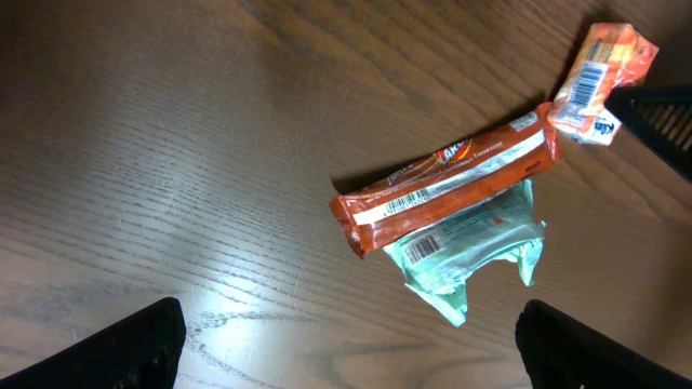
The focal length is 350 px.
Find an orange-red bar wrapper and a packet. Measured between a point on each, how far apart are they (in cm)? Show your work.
Orange-red bar wrapper: at (487, 162), depth ≈ 24.5 cm
Packet: at (491, 232), depth ≈ 24.6 cm
Gap across the image ≈ 4.9 cm
Depth gap = 24.6 − 24.5 = 0.1 cm
Distance = √(gap across the image² + depth gap²) = √(4.9² + 0.1²) = 4.9 cm
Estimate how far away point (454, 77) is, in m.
0.24
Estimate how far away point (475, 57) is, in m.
0.24
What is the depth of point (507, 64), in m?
0.25
